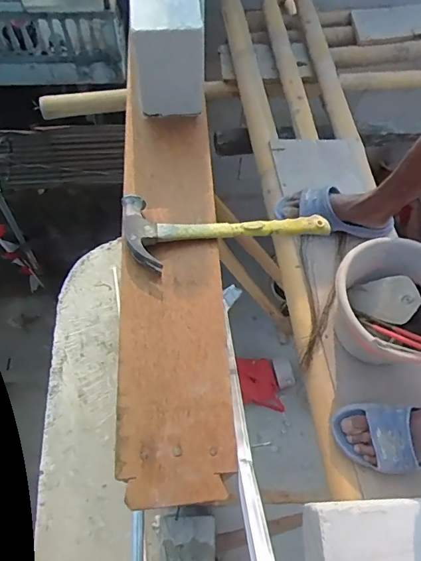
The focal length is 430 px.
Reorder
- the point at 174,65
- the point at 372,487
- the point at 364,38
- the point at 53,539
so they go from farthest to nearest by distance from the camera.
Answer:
the point at 53,539, the point at 364,38, the point at 372,487, the point at 174,65

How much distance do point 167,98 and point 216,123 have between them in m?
0.618

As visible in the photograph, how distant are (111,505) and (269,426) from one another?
0.911m

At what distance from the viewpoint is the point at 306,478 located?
221.2 cm

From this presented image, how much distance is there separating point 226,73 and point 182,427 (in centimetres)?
114.7

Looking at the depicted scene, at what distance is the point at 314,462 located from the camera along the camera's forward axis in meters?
2.275

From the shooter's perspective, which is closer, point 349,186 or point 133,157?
point 133,157

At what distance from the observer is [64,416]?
7.489 feet

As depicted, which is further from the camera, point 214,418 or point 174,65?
point 174,65

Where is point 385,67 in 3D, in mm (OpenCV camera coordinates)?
(577, -705, 1419)

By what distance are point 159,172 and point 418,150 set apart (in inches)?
17.03

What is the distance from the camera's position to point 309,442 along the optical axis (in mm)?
2337

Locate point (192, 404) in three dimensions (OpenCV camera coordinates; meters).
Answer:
(-0.020, 0.142, 0.492)

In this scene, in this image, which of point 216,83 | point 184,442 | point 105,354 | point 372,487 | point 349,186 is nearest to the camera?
point 184,442

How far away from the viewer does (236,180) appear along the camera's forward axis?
96.86 inches

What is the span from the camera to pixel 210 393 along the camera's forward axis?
49.5 centimetres

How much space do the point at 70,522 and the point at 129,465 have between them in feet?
6.447

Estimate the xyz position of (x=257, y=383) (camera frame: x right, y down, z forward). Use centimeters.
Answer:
(27.3, 60.3, 250.8)

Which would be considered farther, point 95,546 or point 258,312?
point 258,312

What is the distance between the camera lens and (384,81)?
138.2 centimetres

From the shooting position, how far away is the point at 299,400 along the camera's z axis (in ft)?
8.128

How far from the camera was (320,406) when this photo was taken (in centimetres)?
83.0

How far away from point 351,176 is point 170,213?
694mm
